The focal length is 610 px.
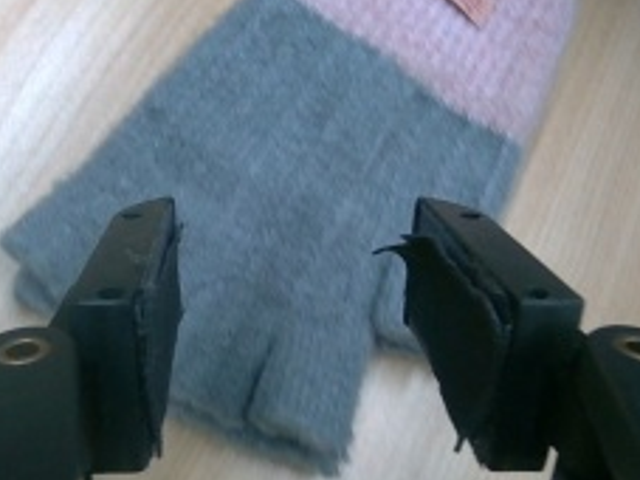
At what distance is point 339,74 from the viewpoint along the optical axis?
20.0 centimetres

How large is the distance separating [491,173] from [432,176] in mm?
21

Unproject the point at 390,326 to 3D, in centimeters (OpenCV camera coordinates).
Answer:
(1.9, 2.4, 17.3)

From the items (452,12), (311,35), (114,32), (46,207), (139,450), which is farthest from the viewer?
(452,12)

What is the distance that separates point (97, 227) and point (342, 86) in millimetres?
90

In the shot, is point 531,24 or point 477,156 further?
point 531,24

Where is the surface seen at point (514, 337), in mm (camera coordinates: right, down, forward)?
(25, 13, 82)

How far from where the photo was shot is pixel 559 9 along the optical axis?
9.50 inches

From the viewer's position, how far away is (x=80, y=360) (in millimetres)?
75

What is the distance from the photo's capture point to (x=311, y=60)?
0.198m

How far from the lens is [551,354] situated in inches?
3.26

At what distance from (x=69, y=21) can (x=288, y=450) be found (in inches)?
5.44

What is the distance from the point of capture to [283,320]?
0.165 m

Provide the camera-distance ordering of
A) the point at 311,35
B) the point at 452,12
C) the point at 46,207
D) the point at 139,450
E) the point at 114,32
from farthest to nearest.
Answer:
the point at 452,12, the point at 311,35, the point at 114,32, the point at 46,207, the point at 139,450

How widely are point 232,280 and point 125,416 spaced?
86mm

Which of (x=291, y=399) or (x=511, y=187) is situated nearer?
(x=291, y=399)

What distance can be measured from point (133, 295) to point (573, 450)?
5.9cm

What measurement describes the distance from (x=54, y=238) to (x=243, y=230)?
5.1cm

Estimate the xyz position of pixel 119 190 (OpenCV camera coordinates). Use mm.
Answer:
(-55, -14, 163)

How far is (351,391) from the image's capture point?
0.538ft

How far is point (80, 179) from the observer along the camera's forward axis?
0.526ft

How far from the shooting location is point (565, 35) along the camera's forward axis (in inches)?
9.35

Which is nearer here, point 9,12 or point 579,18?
point 9,12
